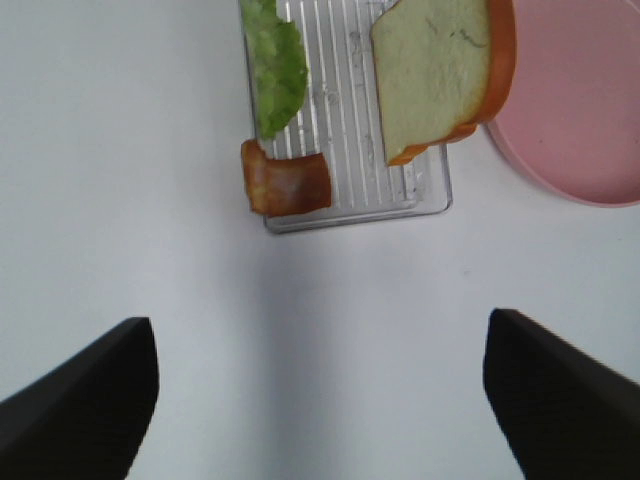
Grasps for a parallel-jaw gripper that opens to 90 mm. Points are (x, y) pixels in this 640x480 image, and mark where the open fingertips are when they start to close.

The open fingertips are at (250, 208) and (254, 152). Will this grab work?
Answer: No

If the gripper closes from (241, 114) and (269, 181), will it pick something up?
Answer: No

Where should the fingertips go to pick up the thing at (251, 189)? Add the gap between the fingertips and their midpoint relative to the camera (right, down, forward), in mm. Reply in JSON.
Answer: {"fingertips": [[223, 180], [281, 180]], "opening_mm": 37, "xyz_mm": [-43, -25, 322]}

